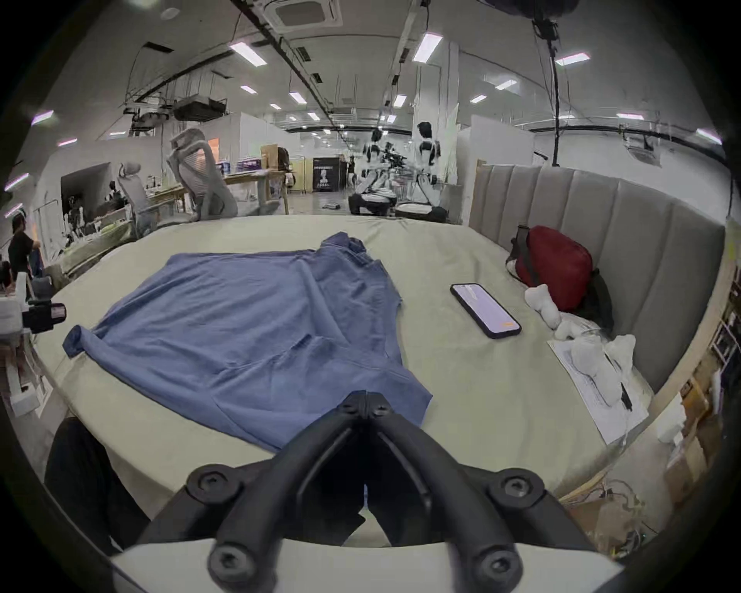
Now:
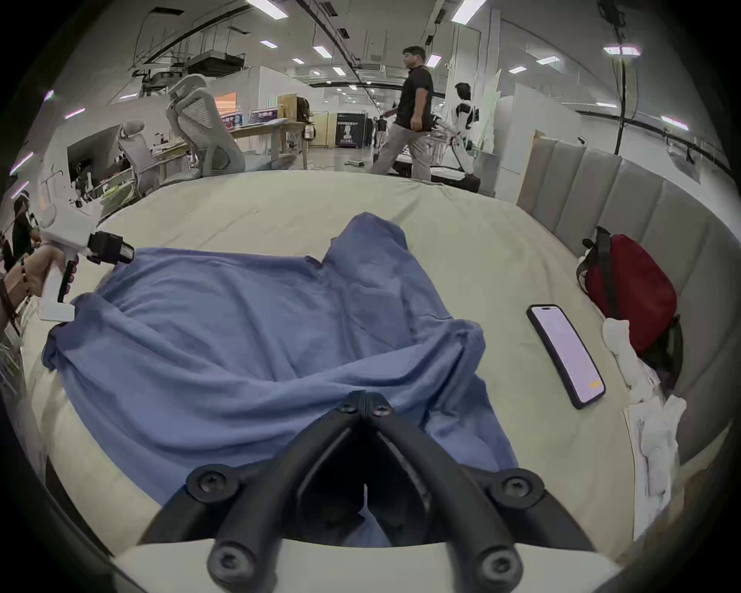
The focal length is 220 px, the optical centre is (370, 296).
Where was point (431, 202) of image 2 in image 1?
[390, 232]
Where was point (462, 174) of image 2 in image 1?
[429, 207]
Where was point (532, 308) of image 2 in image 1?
[453, 286]
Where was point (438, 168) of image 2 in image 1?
[408, 204]
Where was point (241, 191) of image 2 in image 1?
[241, 231]
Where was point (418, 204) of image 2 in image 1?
[379, 233]
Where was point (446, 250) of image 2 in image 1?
[393, 260]
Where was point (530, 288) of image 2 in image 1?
[457, 276]
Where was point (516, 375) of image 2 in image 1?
[434, 318]
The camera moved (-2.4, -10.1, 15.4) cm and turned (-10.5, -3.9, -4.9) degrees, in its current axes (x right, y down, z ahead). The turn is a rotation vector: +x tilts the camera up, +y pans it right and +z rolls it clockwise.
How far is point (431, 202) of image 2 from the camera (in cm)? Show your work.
Match in image 1: (390, 232)
Lens distortion: too large to triangulate
Estimated depth ~ 57.4 cm
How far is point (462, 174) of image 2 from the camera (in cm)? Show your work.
Match in image 1: (429, 207)
Lens distortion: too large to triangulate
Estimated depth ~ 226.5 cm
